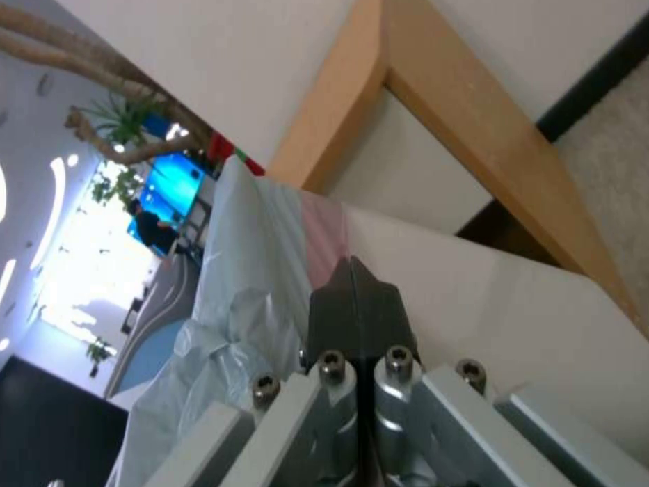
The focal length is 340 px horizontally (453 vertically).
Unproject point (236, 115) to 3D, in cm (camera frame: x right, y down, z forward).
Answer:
(-19.0, -20.6, 73.1)

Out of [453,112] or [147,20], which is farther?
[147,20]

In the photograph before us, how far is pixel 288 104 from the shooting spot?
2.296 feet

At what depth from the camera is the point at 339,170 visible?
35.1 cm

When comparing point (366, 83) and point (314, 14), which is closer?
point (366, 83)

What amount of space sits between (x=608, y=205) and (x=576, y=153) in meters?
0.115

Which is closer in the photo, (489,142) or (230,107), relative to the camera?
(489,142)

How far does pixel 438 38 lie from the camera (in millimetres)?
461

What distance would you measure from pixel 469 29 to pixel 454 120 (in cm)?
33.8

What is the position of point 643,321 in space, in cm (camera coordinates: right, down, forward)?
(41.4, 7.6, 43.8)

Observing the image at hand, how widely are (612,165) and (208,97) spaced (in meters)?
0.748

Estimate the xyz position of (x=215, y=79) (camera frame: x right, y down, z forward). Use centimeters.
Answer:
(-22.3, -25.1, 69.4)

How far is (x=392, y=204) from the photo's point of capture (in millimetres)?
369

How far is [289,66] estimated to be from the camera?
65.8 cm

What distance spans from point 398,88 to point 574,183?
483 mm

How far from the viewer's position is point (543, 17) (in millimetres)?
562

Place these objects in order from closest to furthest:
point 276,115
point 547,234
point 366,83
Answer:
point 366,83 < point 547,234 < point 276,115

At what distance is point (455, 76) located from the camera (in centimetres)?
42.1

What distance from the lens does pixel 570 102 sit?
2.049 feet

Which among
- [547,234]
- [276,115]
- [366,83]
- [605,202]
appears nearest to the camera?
[366,83]

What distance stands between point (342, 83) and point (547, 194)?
0.925 ft

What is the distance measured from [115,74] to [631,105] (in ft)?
4.198

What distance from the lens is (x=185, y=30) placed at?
651mm
